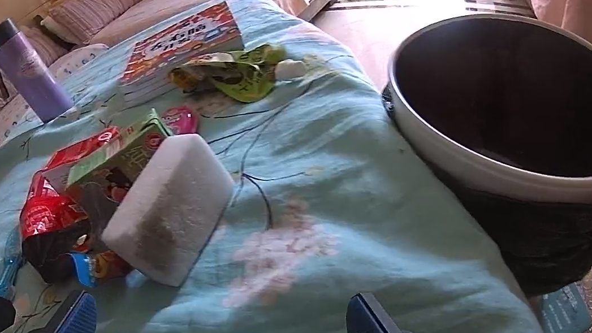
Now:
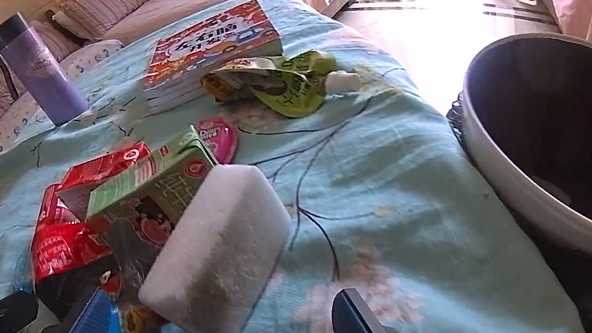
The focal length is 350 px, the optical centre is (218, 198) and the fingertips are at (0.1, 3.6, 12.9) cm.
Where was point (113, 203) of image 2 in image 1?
[87, 173]
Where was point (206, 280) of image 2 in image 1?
[153, 221]
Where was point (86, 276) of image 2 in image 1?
[65, 241]
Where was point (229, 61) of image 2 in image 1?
[194, 57]
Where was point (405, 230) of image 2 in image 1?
[329, 185]
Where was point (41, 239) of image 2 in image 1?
[28, 209]
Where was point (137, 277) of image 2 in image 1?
[103, 228]
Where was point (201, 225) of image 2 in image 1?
[151, 180]
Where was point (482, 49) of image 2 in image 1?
[417, 31]
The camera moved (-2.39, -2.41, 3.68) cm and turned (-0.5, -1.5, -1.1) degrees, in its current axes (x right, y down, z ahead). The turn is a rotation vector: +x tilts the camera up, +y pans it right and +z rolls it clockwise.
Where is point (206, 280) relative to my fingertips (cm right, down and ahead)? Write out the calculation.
Match in image 1: (153, 221)
Lens distortion: small
Without the rotation = (153, 221) rotated by (0.5, 1.5, 1.1) degrees = (162, 217)
Disparity in y = 217 - 280 = -63 px
Pixels from centre = 217 - 198 = 19 px
Depth = (focal length * move down - pixels from centre * move ahead) / disparity = (350 * (-2.41) - 19 * 3.68) / (-63) = (-843.5 - 69.92) / (-63) = -913.42 / (-63) = 14.5 cm
Right of the camera = (x - centre x) * depth / focal length = (206 - 218) * 14.5 / 350 = -0.5 cm
Down from the camera = (y - centre y) * depth / focal length = (280 - 198) * 14.5 / 350 = 3.4 cm
Offset = (right, down, depth) - fingertips = (-0.5, 3.4, 14.5) - (0.1, 3.6, 12.9) = (-0.6, -0.2, 1.6) cm
Between the fingers? no
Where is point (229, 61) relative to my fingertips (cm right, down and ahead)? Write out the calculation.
Match in image 1: (194, 57)
Lens distortion: too large to triangulate
Depth ~ 33.1 cm
Right of the camera ~ 1.0 cm
Down from the camera ~ -13.7 cm
Offset = (right, down, depth) - fingertips = (1.0, -13.7, 33.1) - (0.1, 3.6, 12.9) = (0.9, -17.3, 20.2) cm
Between the fingers? no
